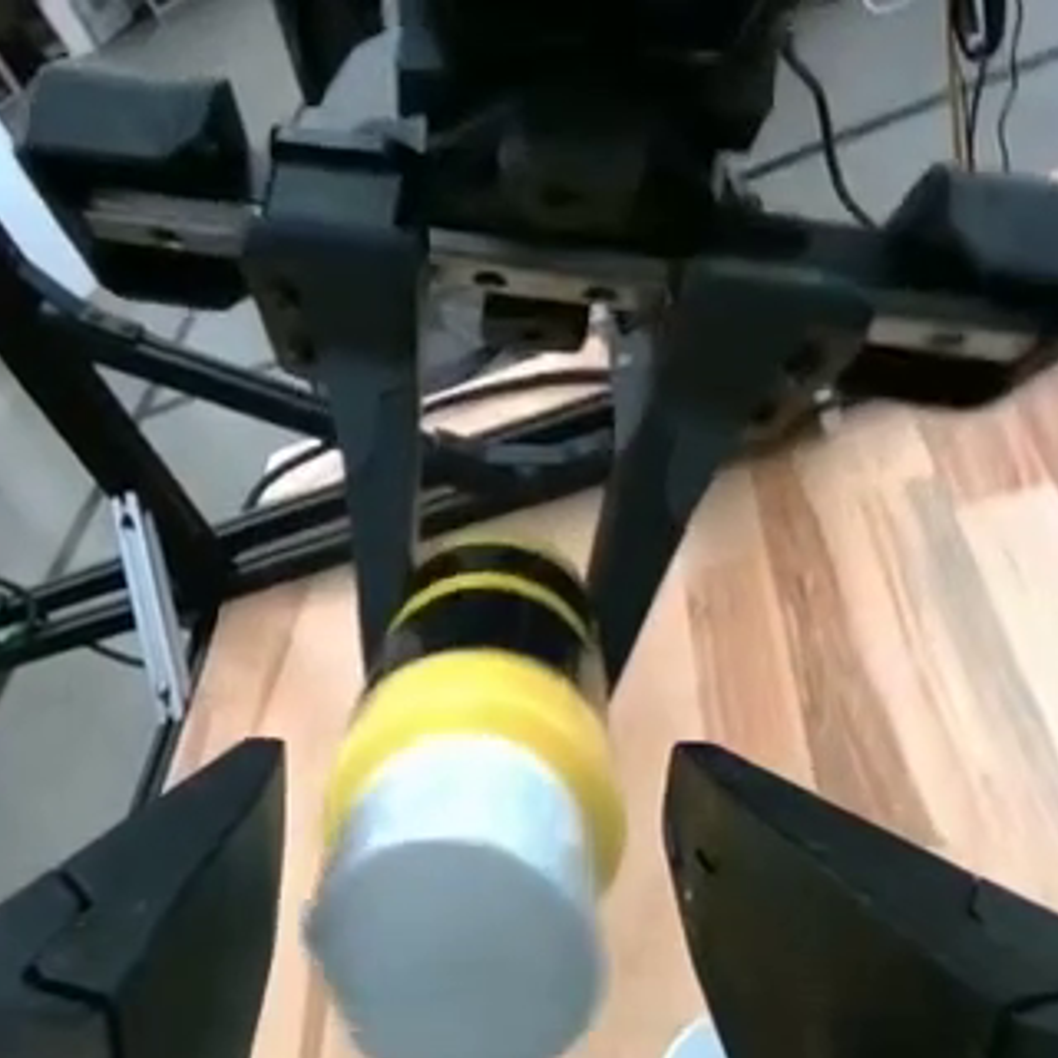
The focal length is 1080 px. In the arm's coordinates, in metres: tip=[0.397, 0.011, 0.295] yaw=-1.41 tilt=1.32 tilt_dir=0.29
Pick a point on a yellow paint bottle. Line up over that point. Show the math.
Yellow paint bottle: at (477, 814)
Spot straight below the gripper: (481, 785)
Offset right in the image ≈ 0.004 m
Offset up in the image ≈ -0.015 m
Image right, in the arm's axes = (cos(yaw), sin(yaw)) = (cos(-1.41), sin(-1.41)) = (0.160, -0.987)
Image up, in the arm's axes = (-sin(yaw), cos(yaw)) = (0.987, 0.160)
Move = offset right * image right + offset up * image up = 0.004 * (0.160, -0.987) + (-0.015) * (0.987, 0.160) = (-0.014, -0.006) m
New position = tip + move = (0.397, 0.011) + (-0.014, -0.006) = (0.383, 0.005) m
Length of the move = sqrt((-0.014)^2 + (-0.006)^2) = 0.015 m
Lined up already (within 0.02 m)? 0.015 < 0.02, so yes
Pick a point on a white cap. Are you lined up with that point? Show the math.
White cap: at (454, 943)
Spot straight below the gripper: (481, 785)
Offset right in the image ≈ -0.002 m
Offset up in the image ≈ -0.021 m
Image right, in the arm's axes = (cos(yaw), sin(yaw)) = (cos(-1.41), sin(-1.41)) = (0.160, -0.987)
Image up, in the arm's axes = (-sin(yaw), cos(yaw)) = (0.987, 0.160)
Move = offset right * image right + offset up * image up = -0.002 * (0.160, -0.987) + (-0.021) * (0.987, 0.160) = (-0.021, -0.001) m
New position = tip + move = (0.397, 0.011) + (-0.021, -0.001) = (0.376, 0.010) m
Length of the move = sqrt((-0.021)^2 + (-0.001)^2) = 0.021 m
Lined up (within 0.02 m)? 0.021 >= 0.02, so no
